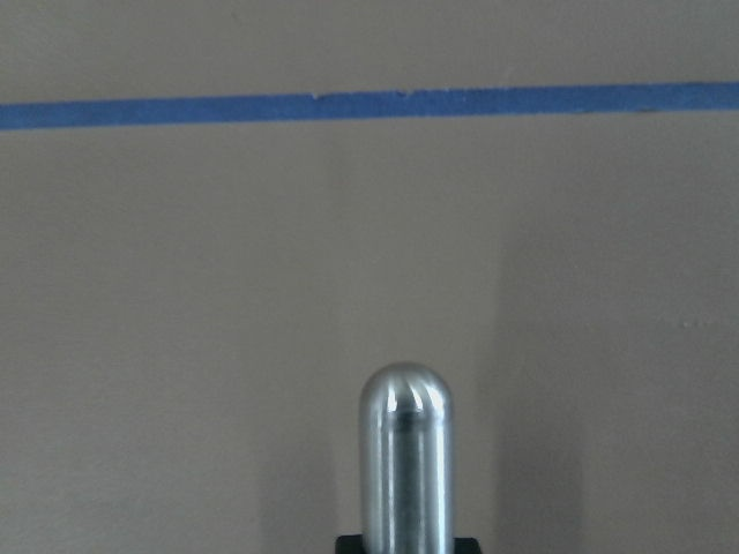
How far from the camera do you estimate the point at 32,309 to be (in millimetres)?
211

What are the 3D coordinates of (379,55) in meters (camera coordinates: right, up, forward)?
(0.003, 0.082, 0.195)

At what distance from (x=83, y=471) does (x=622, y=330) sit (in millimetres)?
218

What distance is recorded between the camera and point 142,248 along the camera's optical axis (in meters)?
0.206

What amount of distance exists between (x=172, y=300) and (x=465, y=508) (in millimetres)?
139

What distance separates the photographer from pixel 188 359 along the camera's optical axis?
209mm

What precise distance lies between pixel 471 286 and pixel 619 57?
0.318ft

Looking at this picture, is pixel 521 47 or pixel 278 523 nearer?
pixel 521 47

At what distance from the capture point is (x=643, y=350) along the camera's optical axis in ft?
0.654

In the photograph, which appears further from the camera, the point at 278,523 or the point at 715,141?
the point at 278,523

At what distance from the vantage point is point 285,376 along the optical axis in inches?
8.17

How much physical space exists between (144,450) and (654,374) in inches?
7.83

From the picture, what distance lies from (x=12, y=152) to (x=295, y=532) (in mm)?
184

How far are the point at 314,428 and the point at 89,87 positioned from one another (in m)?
0.155

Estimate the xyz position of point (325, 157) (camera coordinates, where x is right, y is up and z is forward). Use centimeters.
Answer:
(-1.7, 4.6, 19.9)

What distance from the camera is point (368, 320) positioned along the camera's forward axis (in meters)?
0.204

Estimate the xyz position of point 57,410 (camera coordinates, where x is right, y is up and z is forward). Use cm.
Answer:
(-12.5, -5.2, 21.4)

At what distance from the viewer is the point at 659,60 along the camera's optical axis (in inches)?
7.49

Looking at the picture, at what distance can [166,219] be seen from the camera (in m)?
0.205

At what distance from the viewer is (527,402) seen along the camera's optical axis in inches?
7.99
